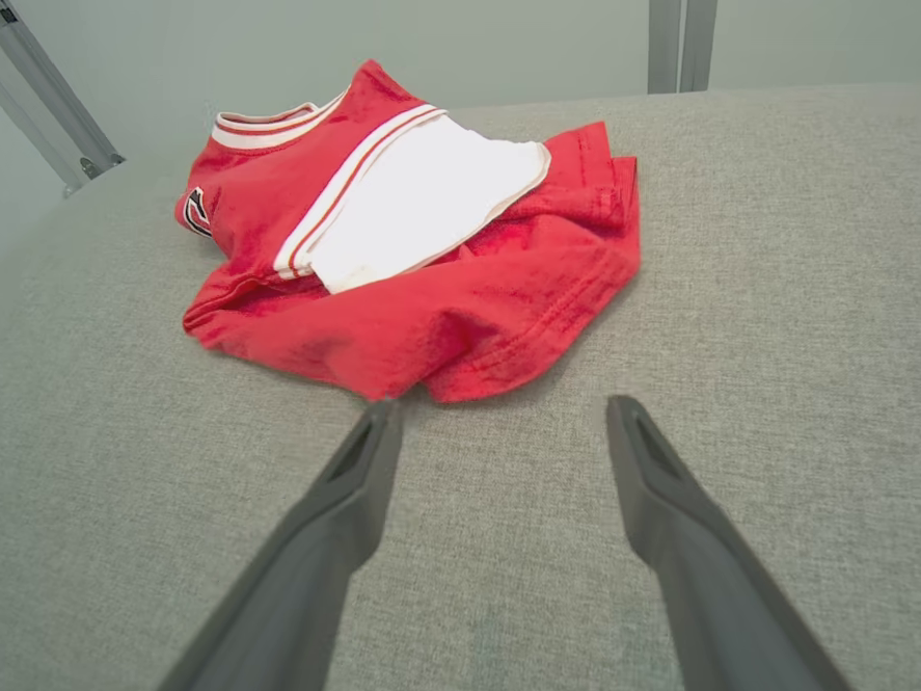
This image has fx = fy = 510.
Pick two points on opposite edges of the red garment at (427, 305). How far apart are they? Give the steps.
Actual span ~ 19.5 cm
Endpoints: (277, 368), (638, 219)
Span in pixels = sqrt((638 - 277)**2 + (368 - 219)**2) = 391 px
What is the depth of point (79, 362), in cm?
30.2
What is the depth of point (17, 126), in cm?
78.3
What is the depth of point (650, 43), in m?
0.616
